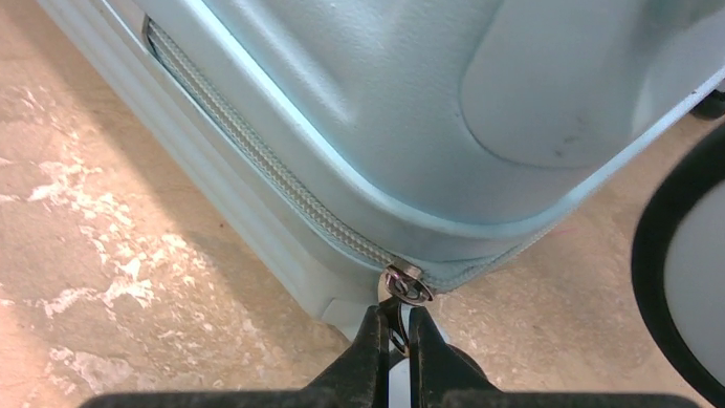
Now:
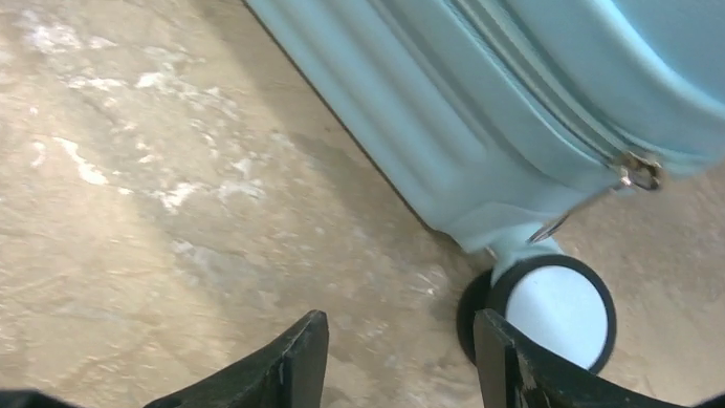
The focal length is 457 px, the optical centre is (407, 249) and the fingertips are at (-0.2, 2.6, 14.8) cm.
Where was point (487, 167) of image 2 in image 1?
[318, 271]
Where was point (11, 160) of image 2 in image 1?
out of view
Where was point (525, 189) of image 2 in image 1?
[348, 290]
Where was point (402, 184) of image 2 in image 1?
[281, 278]
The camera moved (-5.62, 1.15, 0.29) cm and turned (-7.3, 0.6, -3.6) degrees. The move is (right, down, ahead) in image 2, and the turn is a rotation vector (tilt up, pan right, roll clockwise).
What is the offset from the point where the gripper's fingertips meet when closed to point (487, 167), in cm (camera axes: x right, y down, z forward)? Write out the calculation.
In image 1: (318, 271)
Lens distortion: small
Corrected for the turn = (318, 271) rotated by (7.3, -0.6, 3.6) degrees = (313, 207)
Shift in x = 313 − 487 = -174 px
Pixels from centre = 313 − 407 = -94 px
Depth = (focal length × move right − pixels from centre × move ahead) / shift = (457 × (-5.62) − (-94) × 0.29) / (-174) = (-2568.34 − (-27.26)) / (-174) = -2541.08 / (-174) = 14.6 cm
Right of the camera = (x − centre x) × depth / focal length = (487 − 407) × 14.6 / 457 = 2.6 cm
Down from the camera = (y − centre y) × depth / focal length = (167 − 249) × 14.6 / 457 = -2.6 cm
Offset = (right, down, depth) − fingertips = (2.6, -2.6, 14.6) − (-0.2, 2.6, 14.8) = (2.8, -5.2, -0.2) cm
Is that point where the fingertips would close? no
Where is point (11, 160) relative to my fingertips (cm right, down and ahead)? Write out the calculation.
In image 1: out of view, so can't triangulate
Estimated depth ≈ 17.7 cm
Right of the camera ≈ -15.6 cm
Down from the camera ≈ -3.5 cm
Offset = (right, down, depth) − fingertips = (-15.6, -3.5, 17.7) − (-0.2, 2.6, 14.8) = (-15.4, -6.1, 2.9) cm
Is that point where the fingertips would close? no
